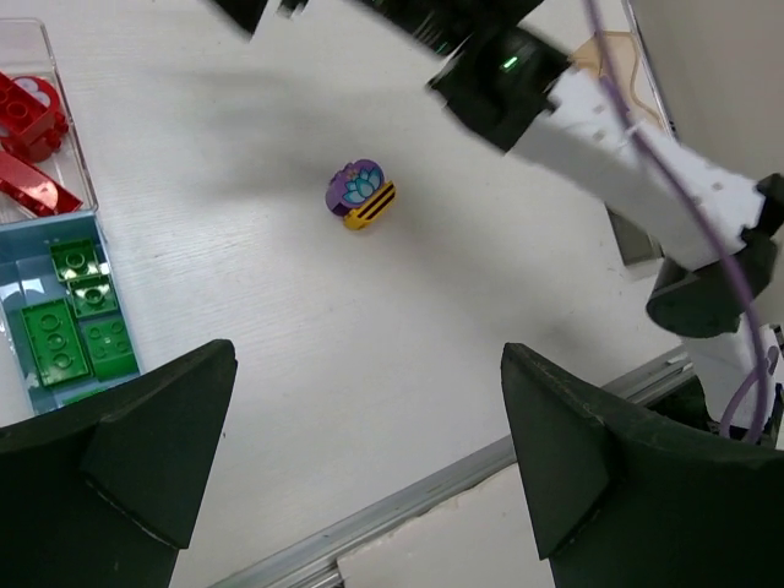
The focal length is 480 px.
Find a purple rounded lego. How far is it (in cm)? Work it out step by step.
Location: (360, 178)
Endpoints: (328, 207), (377, 164)
Size in the image = √((377 − 328)² + (207 − 164)²) = 65 px
Actual size ≈ 7.0 cm
Distance = focal length × actual size / size in the image = 480 × 7.0 / 65 = 51.7 cm
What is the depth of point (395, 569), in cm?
48.1
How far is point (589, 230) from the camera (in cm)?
67.2
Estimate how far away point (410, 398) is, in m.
0.52
